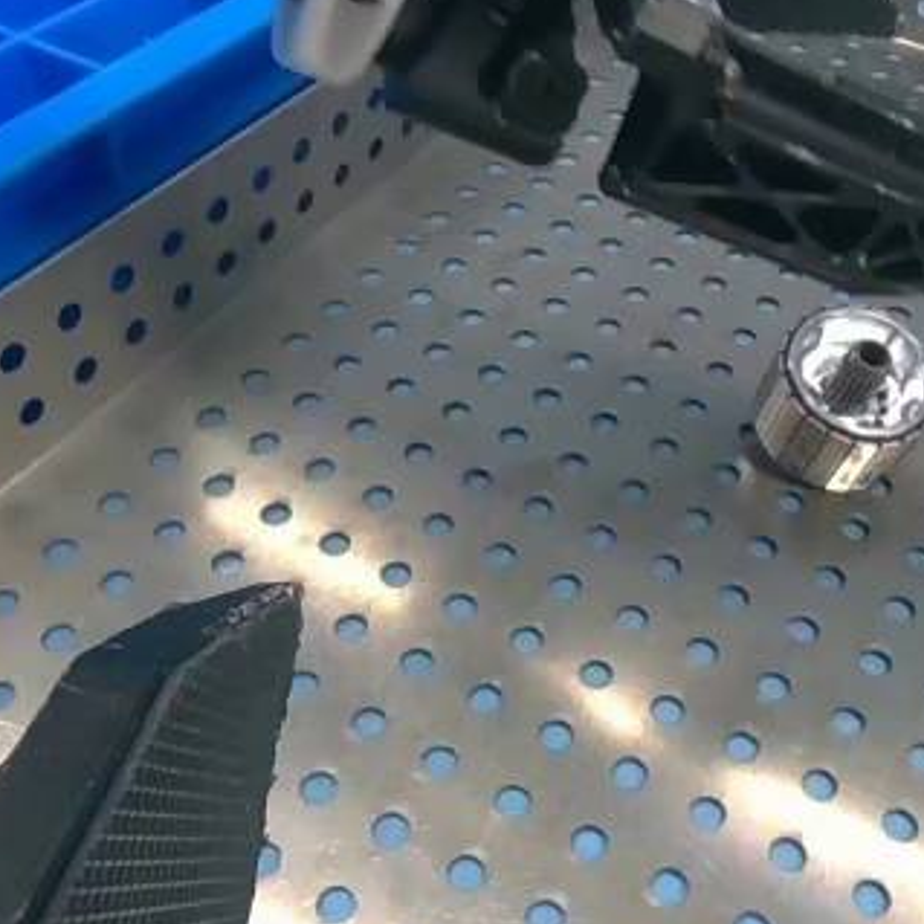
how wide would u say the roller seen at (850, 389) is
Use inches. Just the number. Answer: 1.4
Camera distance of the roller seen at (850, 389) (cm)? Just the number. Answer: 25.5
